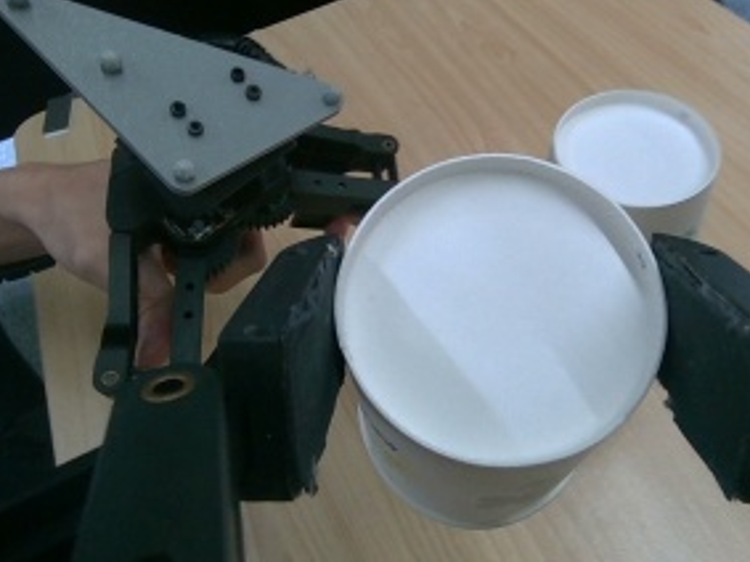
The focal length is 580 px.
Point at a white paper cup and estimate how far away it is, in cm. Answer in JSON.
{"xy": [502, 290], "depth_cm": 8.8}
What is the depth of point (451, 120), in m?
0.456
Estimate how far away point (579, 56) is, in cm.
48.8
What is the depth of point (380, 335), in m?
0.084
